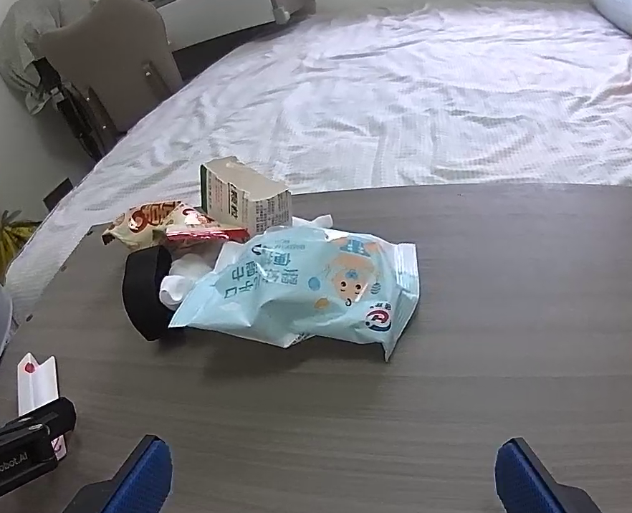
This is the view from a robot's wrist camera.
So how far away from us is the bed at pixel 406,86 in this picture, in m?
approximately 0.720 m
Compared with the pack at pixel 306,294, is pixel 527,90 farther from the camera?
yes
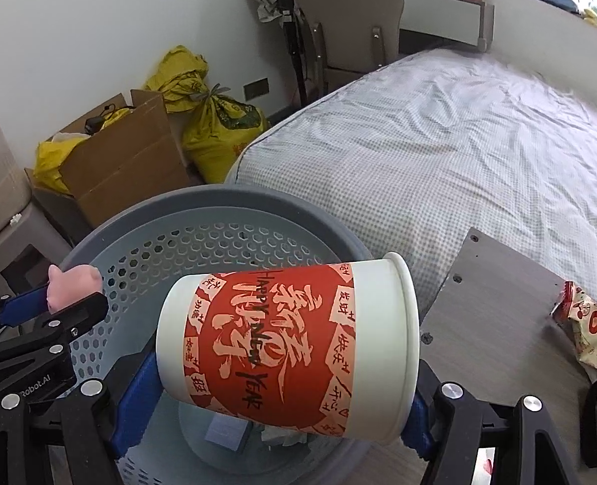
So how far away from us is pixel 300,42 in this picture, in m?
approximately 1.201 m
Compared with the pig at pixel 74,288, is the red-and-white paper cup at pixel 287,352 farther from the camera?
no
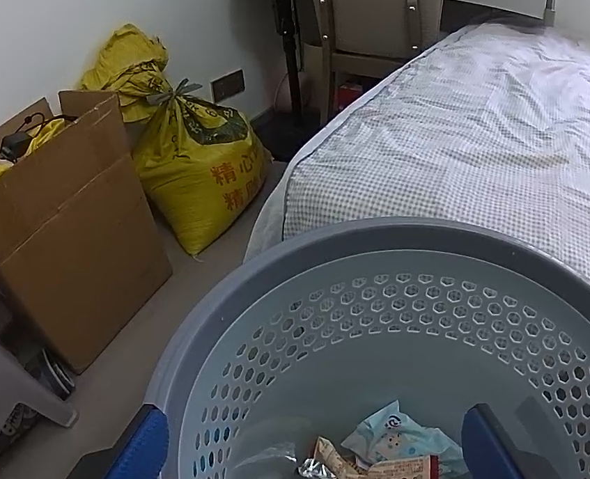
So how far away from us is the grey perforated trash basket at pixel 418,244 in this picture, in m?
approximately 0.252 m
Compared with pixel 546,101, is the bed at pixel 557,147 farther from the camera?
no
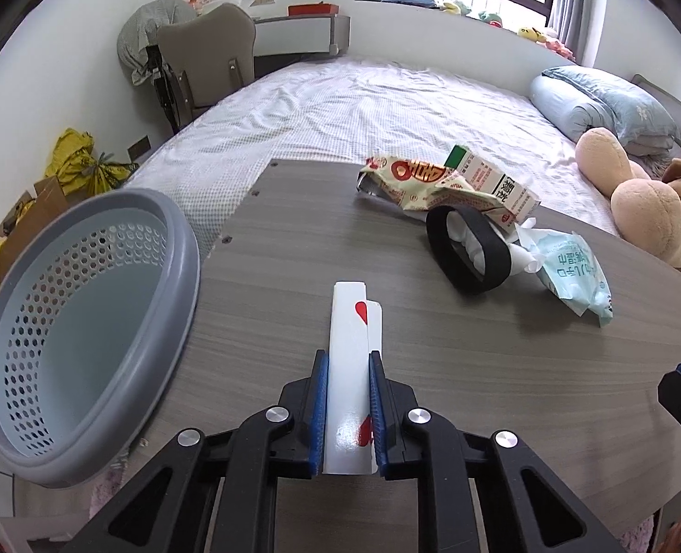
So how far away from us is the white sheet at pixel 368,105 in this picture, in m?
approximately 0.635 m
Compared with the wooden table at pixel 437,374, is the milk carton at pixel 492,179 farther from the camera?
yes
